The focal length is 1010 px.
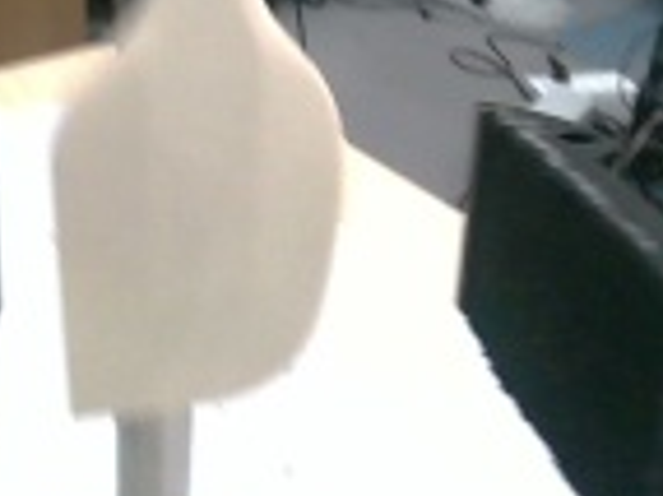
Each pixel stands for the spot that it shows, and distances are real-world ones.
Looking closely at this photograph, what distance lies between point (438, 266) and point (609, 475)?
1.430ft

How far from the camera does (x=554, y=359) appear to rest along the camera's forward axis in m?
0.092

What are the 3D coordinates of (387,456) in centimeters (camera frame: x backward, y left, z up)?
(-40.8, -1.9, -7.9)

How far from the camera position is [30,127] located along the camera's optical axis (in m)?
0.593

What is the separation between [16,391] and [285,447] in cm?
11.2

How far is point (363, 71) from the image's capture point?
2167 mm

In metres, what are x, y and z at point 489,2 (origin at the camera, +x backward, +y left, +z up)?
(-2.574, -0.380, 0.613)

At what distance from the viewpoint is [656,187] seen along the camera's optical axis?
5.582 feet

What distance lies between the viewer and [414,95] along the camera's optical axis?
2.089 m

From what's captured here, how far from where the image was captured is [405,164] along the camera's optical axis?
1861mm

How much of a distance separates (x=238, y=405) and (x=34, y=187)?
0.196m

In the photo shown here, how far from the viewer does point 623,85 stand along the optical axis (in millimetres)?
2145

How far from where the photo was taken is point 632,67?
2.267 metres

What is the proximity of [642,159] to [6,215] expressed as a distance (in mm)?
1363

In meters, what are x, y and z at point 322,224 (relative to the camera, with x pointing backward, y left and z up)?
(-0.137, 0.002, 0.003)

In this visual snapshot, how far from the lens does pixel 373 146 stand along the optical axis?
1903mm
